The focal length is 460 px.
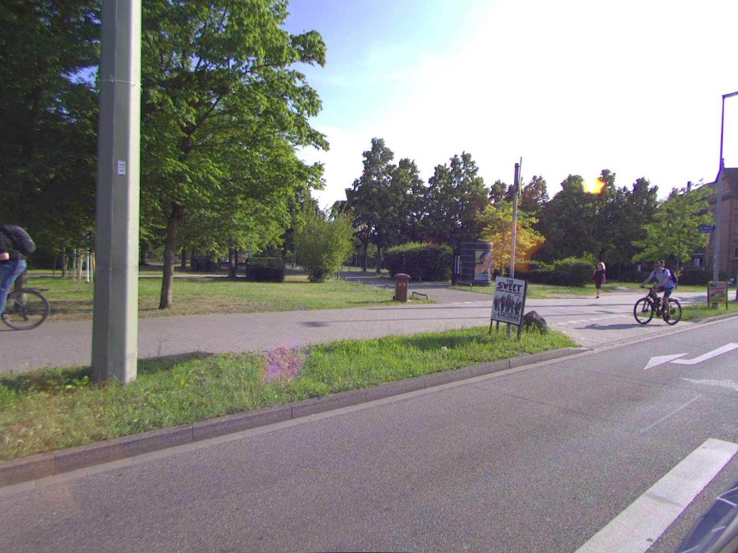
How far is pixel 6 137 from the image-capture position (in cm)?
837

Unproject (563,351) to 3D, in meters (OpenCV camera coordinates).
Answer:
(3.55, 1.33, 8.41)

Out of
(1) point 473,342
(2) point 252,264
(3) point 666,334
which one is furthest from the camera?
(2) point 252,264

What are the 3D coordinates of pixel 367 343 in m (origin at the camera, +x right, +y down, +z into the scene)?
(-0.03, 1.04, 7.45)

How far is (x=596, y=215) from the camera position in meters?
55.0

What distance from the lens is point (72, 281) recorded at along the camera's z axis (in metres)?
20.8

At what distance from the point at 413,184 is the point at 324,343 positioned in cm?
4857

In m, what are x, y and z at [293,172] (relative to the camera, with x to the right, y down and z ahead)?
(-1.92, -2.52, 11.49)

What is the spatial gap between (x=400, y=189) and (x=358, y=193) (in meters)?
4.61

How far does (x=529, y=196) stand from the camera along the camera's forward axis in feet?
176

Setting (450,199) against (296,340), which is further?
(450,199)

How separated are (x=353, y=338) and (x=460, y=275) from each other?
2117 centimetres

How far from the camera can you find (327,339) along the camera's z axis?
7.60 m

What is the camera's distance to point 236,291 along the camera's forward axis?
1705 centimetres

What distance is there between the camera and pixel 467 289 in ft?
77.8

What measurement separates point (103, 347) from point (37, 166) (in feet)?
16.9

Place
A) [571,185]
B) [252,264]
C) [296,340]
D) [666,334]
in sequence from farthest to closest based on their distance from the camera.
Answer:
1. [571,185]
2. [252,264]
3. [666,334]
4. [296,340]

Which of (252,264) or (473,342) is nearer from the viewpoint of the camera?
(473,342)

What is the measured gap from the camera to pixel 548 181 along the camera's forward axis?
54.1m

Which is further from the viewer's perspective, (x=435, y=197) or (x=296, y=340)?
(x=435, y=197)

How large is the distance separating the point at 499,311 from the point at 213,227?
735 centimetres

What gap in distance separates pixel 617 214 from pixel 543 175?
37.5ft

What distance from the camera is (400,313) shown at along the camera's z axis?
11874 mm
